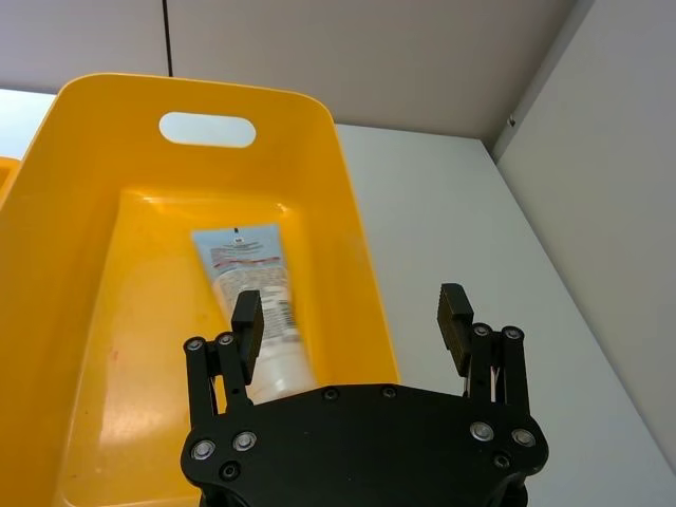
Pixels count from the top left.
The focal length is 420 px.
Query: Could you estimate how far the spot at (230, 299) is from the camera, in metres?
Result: Depth: 0.30 m.
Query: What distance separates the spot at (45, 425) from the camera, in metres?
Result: 0.24 m.
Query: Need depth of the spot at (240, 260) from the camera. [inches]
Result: 13 in.
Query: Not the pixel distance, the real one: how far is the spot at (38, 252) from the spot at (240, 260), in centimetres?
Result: The distance is about 14 cm.
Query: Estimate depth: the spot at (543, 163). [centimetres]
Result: Roughly 50 cm from the viewpoint.
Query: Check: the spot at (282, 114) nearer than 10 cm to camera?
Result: Nope
